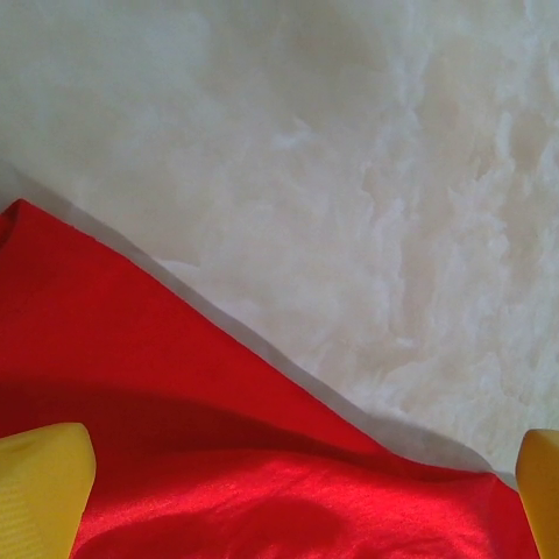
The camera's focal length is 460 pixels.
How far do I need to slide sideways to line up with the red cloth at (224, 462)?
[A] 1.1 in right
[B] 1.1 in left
B
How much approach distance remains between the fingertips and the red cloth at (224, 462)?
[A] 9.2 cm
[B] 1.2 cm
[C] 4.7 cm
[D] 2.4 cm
C
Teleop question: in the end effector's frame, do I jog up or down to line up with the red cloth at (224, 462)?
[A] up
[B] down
B
